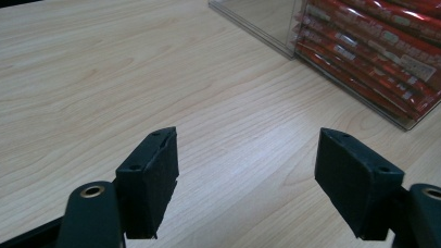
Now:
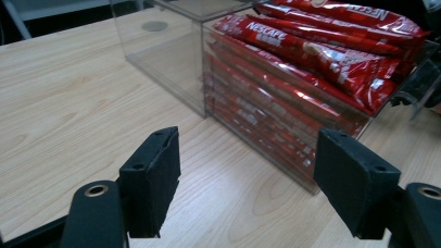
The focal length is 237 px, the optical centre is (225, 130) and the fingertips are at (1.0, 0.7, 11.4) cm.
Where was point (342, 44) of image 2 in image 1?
out of view
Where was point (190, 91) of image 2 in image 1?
[276, 35]
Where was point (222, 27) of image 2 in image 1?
out of view
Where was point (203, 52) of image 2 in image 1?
out of view
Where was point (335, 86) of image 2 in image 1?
out of view
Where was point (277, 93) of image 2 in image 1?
[391, 20]
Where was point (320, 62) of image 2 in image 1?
out of view
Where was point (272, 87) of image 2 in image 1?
[386, 14]
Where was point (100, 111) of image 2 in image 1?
[191, 46]
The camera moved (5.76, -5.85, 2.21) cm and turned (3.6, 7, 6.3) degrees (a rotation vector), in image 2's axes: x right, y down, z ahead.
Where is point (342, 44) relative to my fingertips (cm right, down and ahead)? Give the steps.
In image 1: out of view, so can't triangulate
Depth ≈ 19.6 cm
Right of the camera ≈ 9.8 cm
Down from the camera ≈ -7.2 cm
From the fingertips = (right, down, depth) - fingertips = (9.8, -7.2, 19.6) - (1.0, 0.7, 11.4) = (8.8, -7.9, 8.2) cm
If I closed now, would that point be between the fingertips? no
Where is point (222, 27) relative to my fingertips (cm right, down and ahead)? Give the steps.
In image 1: out of view, so can't triangulate
Depth ≈ 21.1 cm
Right of the camera = (x - centre x) * depth / focal length = (222 - 225) * 21.1 / 237 = -0.3 cm
Down from the camera = (y - centre y) * depth / focal length = (27 - 130) * 21.1 / 237 = -9.2 cm
From the fingertips = (right, down, depth) - fingertips = (-0.3, -9.2, 21.1) - (1.0, 0.7, 11.4) = (-1.3, -9.9, 9.7) cm
If I closed now, would that point be between the fingertips? no
